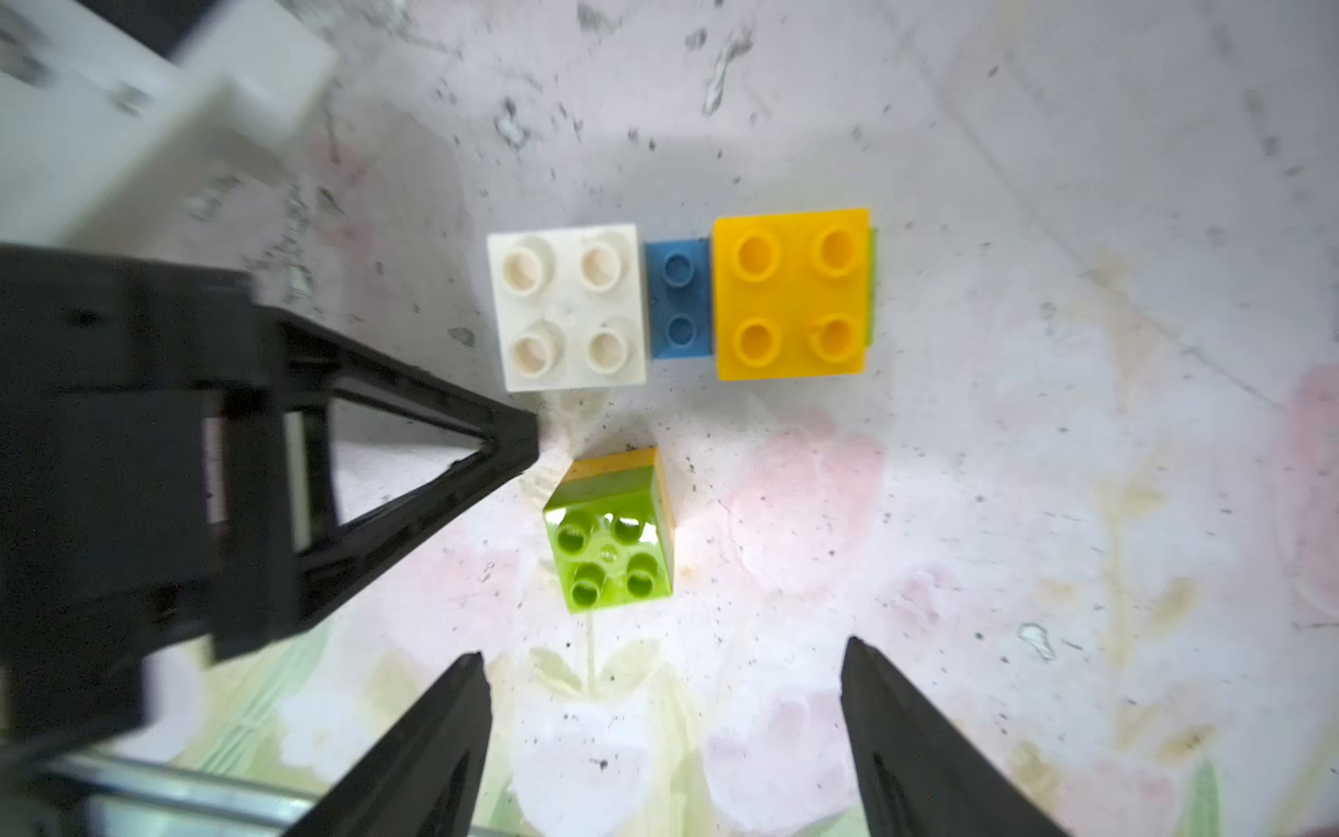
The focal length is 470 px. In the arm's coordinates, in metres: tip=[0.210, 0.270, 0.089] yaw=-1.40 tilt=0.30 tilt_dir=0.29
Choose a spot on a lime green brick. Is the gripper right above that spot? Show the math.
Lime green brick: pixel (607, 513)
Spot straight below the gripper: (671, 577)
Error right in the picture: about -0.018 m
Error up in the picture: about 0.018 m
Picture right, in the arm's axes = (cos(yaw), sin(yaw)) = (cos(-1.40), sin(-1.40)) = (0.170, -0.985)
Picture up, in the arm's axes = (-sin(yaw), cos(yaw)) = (0.985, 0.170)
Move = error right * picture right + error up * picture up = -0.018 * (0.170, -0.985) + 0.018 * (0.985, 0.170) = (0.015, 0.021) m
Goal = tip + move = (0.210, 0.270) + (0.015, 0.021) = (0.225, 0.291) m
Distance to move = sqrt(0.015^2 + 0.021^2) = 0.026 m
Lined up (within 0.02 m)? 0.026 >= 0.02, so no
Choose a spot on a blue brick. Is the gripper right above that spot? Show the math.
Blue brick: pixel (685, 300)
Spot straight below the gripper: (671, 577)
Error right in the picture: about 0.003 m
Error up in the picture: about 0.071 m
Picture right, in the arm's axes = (cos(yaw), sin(yaw)) = (cos(-1.40), sin(-1.40)) = (0.170, -0.985)
Picture up, in the arm's axes = (-sin(yaw), cos(yaw)) = (0.985, 0.170)
Move = error right * picture right + error up * picture up = 0.003 * (0.170, -0.985) + 0.071 * (0.985, 0.170) = (0.070, 0.009) m
Goal = tip + move = (0.210, 0.270) + (0.070, 0.009) = (0.280, 0.279) m
Distance to move = sqrt(0.070^2 + 0.009^2) = 0.071 m
Lined up (within 0.02 m)? 0.071 >= 0.02, so no
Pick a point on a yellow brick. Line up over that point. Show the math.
Yellow brick: pixel (788, 263)
Spot straight below the gripper: (671, 577)
Error right in the picture: about 0.023 m
Error up in the picture: about 0.077 m
Picture right, in the arm's axes = (cos(yaw), sin(yaw)) = (cos(-1.40), sin(-1.40)) = (0.170, -0.985)
Picture up, in the arm's axes = (-sin(yaw), cos(yaw)) = (0.985, 0.170)
Move = error right * picture right + error up * picture up = 0.023 * (0.170, -0.985) + 0.077 * (0.985, 0.170) = (0.080, -0.010) m
Goal = tip + move = (0.210, 0.270) + (0.080, -0.010) = (0.290, 0.260) m
Distance to move = sqrt(0.080^2 + (-0.010)^2) = 0.081 m
Lined up before the move (within 0.02 m)? 0.081 >= 0.02, so no
